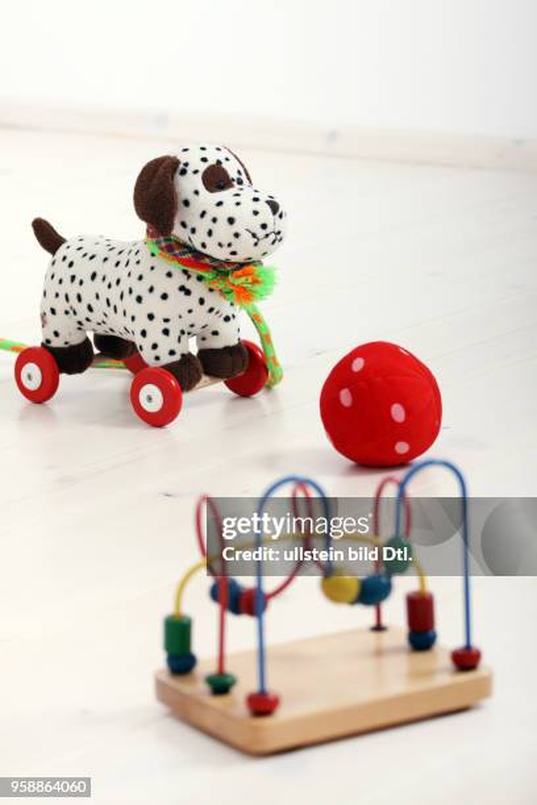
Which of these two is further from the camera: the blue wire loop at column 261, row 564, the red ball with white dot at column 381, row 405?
the red ball with white dot
